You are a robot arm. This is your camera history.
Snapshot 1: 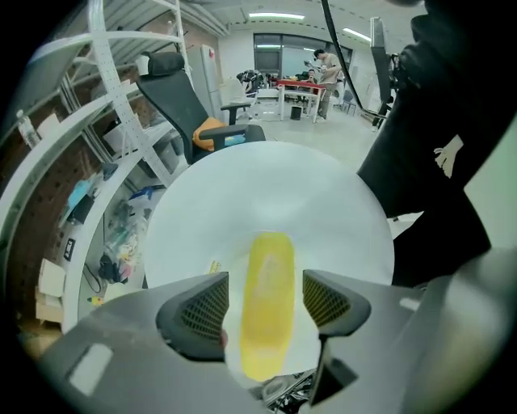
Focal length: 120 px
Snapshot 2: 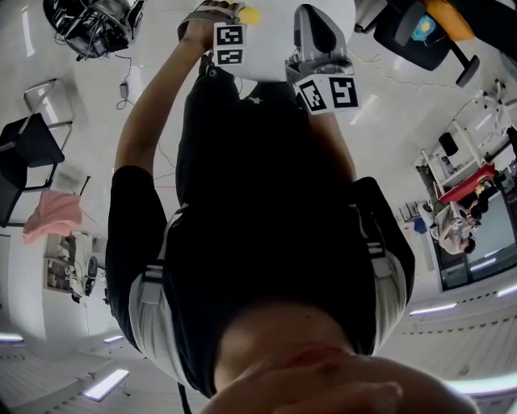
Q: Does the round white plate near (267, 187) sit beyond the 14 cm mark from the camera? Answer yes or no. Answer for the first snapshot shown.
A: yes
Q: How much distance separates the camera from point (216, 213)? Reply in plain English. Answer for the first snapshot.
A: The distance from the camera to point (216, 213) is 24.5 cm.
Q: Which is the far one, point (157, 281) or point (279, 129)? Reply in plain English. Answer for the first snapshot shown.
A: Between point (157, 281) and point (279, 129), the one lying at greater depth is point (279, 129).
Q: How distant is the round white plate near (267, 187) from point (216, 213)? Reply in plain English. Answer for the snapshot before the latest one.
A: A straight line from point (216, 213) to the round white plate near (267, 187) would be 12.7 cm long.
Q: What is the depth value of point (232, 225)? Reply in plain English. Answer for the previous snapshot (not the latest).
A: Seen from the camera, point (232, 225) lies at a depth of 24.3 cm.
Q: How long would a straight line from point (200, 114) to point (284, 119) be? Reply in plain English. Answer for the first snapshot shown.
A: Straight-line distance, point (200, 114) to point (284, 119): 190.2 cm.
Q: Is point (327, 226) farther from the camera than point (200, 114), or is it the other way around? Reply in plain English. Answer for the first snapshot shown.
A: Depth comparison of point (327, 226) and point (200, 114): the farther is point (200, 114).
